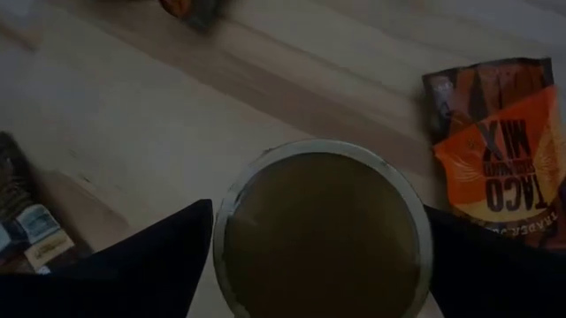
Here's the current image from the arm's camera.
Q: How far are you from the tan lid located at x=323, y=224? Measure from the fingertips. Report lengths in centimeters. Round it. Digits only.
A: 3
